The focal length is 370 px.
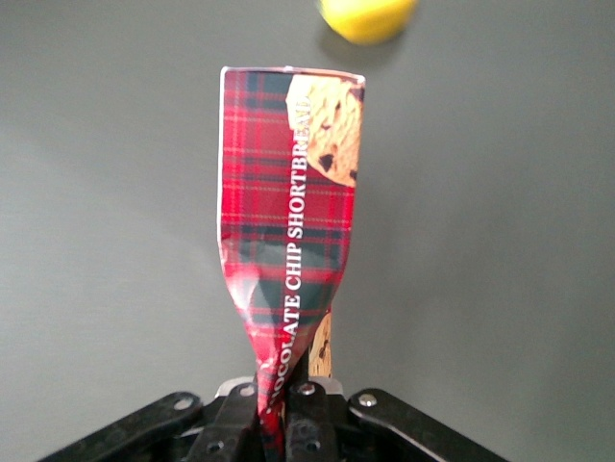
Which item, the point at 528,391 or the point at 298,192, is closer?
the point at 298,192

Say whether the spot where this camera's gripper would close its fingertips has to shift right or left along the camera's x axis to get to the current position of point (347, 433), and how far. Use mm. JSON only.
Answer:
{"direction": "right", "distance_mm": 23}

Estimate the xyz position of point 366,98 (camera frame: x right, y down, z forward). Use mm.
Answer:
(44, -107, 290)

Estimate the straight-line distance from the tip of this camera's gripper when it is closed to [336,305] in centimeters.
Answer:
11.1

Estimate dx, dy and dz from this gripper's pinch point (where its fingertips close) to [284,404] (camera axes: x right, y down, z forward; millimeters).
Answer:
(4, -1, -51)

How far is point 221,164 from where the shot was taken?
9.6 cm

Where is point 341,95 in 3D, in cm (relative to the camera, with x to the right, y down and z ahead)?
(0.8, -3.5, 9.4)

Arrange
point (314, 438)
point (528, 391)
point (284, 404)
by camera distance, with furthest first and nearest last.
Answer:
point (528, 391) > point (284, 404) > point (314, 438)

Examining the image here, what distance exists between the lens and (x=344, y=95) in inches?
3.69

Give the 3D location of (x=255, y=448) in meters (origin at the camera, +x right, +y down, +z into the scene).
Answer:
(-0.015, 0.057, 0.100)

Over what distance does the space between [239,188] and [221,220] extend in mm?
10

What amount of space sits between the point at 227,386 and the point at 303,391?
26 millimetres

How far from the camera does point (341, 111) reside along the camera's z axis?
0.094 m

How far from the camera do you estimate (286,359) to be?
106mm

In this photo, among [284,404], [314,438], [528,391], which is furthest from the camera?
[528,391]

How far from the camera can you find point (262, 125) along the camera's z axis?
94mm

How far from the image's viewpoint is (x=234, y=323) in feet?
0.839

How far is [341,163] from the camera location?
96mm

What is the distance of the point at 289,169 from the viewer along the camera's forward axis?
0.096 metres

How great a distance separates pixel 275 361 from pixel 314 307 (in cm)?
1.9

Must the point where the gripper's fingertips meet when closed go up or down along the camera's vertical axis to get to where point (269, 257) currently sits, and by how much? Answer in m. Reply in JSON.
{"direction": "up", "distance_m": 0.047}

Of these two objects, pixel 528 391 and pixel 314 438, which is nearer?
pixel 314 438

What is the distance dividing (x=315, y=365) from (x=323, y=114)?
9.8 centimetres

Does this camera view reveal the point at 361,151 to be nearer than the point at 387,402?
No

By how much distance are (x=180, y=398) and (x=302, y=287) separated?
50 millimetres

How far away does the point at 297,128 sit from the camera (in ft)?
0.310

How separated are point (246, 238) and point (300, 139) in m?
0.029
